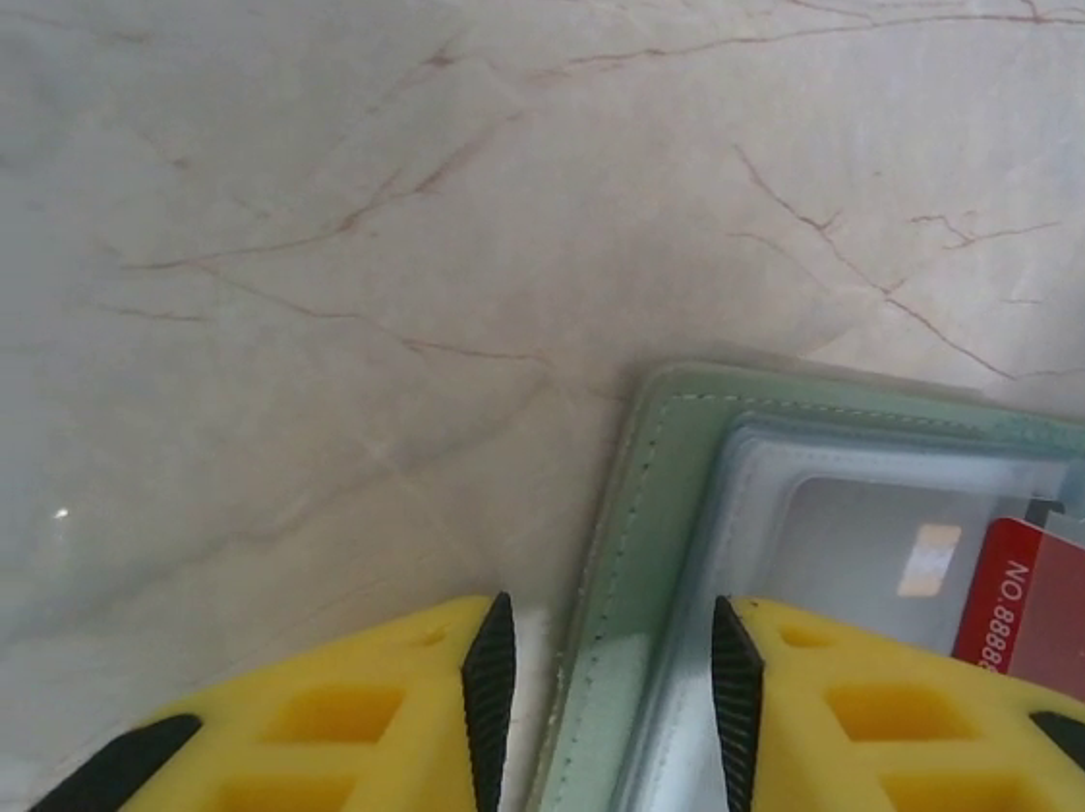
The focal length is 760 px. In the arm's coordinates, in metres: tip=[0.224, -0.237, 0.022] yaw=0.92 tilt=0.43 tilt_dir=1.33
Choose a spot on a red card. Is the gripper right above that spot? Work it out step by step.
Red card: pixel (1064, 619)
Going straight down, the gripper lands at: (597, 612)
Offset right in the image ≈ 0.069 m
Offset up in the image ≈ -0.011 m
Image right, in the arm's axes = (cos(yaw), sin(yaw)) = (cos(0.92), sin(0.92)) = (0.606, 0.796)
Image up, in the arm's axes = (-sin(yaw), cos(yaw)) = (-0.796, 0.606)
Move = offset right · image right + offset up · image up = 0.069 · (0.606, 0.796) + (-0.011) · (-0.796, 0.606) = (0.051, 0.048) m
New position = tip + move = (0.224, -0.237) + (0.051, 0.048) = (0.275, -0.189) m
Length of the move = √(0.051² + 0.048²) = 0.070 m
Lined up (within 0.02 m)? 0.070 ≥ 0.02, so no
